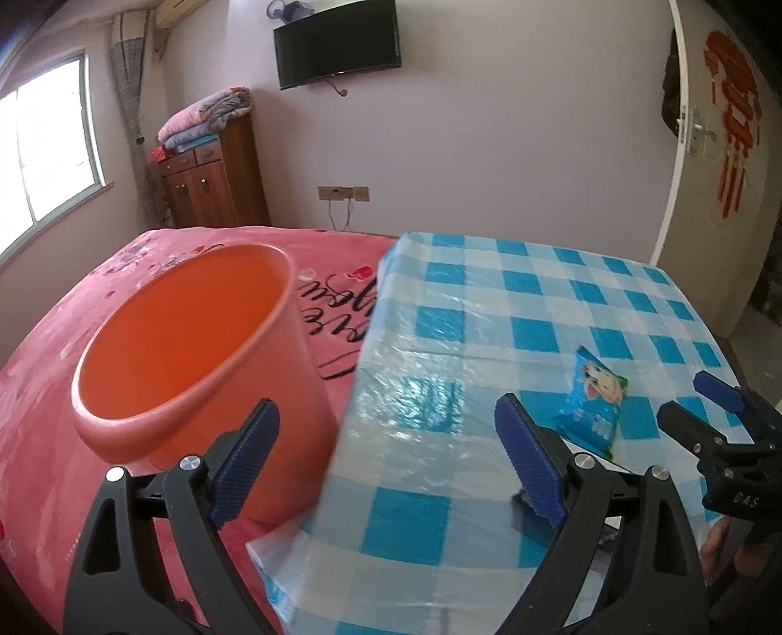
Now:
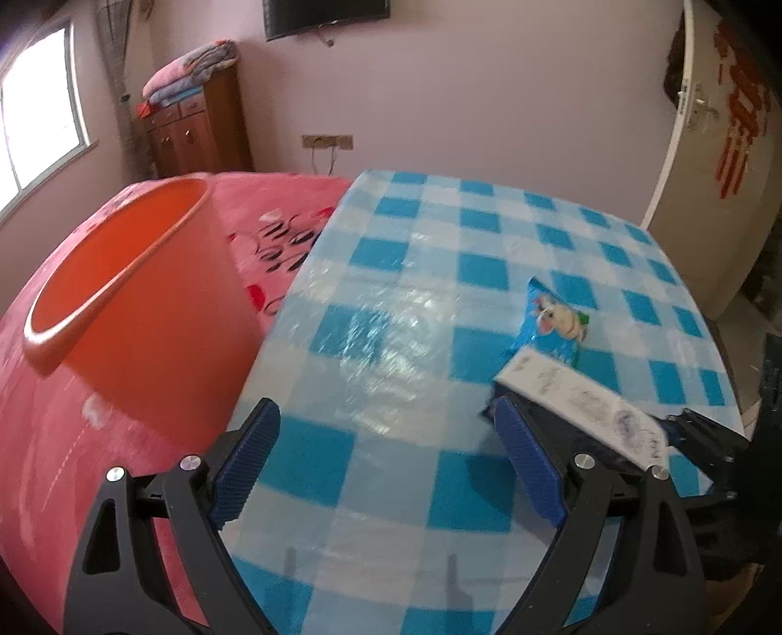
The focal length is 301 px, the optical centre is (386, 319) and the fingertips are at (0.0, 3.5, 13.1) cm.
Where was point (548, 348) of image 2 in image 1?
[594, 413]
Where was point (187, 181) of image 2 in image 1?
[250, 248]
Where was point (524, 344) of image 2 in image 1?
[574, 409]
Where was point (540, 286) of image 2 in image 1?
[586, 355]
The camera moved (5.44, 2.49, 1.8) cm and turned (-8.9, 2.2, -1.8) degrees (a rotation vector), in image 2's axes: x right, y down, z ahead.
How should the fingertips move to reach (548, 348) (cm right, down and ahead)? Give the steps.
In image 1: (594, 413)
Lens distortion: too large to triangulate
Depth ≈ 20.6 cm
Right of the camera ≈ 12.4 cm
Down from the camera ≈ 2.2 cm
Offset = (right, down, depth) - fingertips = (12.4, 2.2, 20.6) - (0.0, 3.5, 13.1) = (12.4, -1.3, 7.5) cm
Between the fingers? no
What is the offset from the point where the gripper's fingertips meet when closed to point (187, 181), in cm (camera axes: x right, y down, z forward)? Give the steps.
In image 1: (250, 248)
Lens distortion: too large to triangulate
Depth ≈ 22.0 cm
Right of the camera ≈ -19.2 cm
Down from the camera ≈ -13.3 cm
Offset = (right, down, depth) - fingertips = (-19.2, -13.3, 22.0) - (0.0, 3.5, 13.1) = (-19.2, -16.8, 8.9) cm
Between the fingers? no
